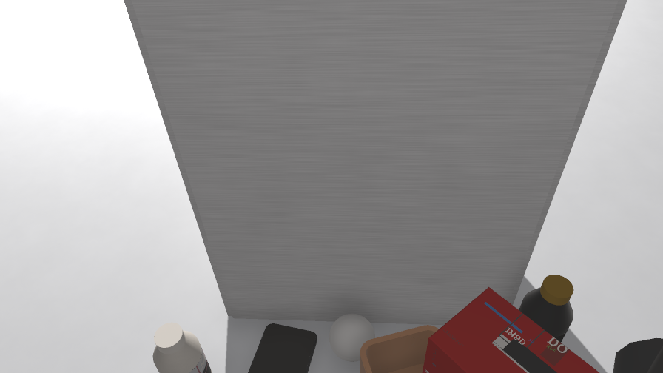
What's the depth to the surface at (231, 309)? About 64.5 centimeters.
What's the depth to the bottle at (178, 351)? About 52.1 centimeters.
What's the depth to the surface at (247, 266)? About 57.9 centimeters.
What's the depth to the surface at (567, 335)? About 62.1 centimeters.
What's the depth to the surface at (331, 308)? About 62.9 centimeters.
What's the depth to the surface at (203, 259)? About 73.6 centimeters.
